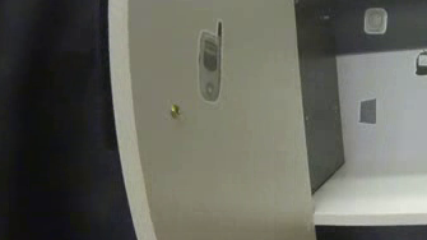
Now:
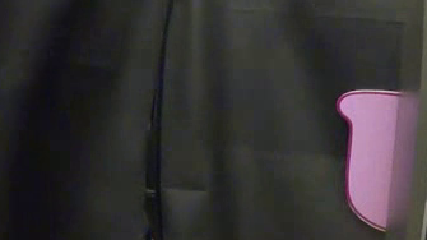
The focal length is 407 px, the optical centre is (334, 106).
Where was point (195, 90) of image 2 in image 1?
hidden
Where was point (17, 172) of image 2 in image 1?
[21, 138]
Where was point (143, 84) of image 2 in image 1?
hidden
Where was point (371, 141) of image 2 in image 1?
hidden
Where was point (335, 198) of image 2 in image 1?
hidden
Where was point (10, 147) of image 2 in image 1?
[14, 119]
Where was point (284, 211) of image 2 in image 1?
hidden
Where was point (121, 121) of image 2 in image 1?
[105, 92]
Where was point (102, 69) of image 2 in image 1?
[82, 52]
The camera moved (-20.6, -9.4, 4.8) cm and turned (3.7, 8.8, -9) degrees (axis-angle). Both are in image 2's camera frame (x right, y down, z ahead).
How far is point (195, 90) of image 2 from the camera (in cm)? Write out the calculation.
Same point in image 1: hidden, so can't triangulate
Estimated depth ≈ 68.0 cm
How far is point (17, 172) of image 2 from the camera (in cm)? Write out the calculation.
Same point in image 1: (21, 138)
Lens distortion: too large to triangulate
Estimated depth ≈ 40.9 cm
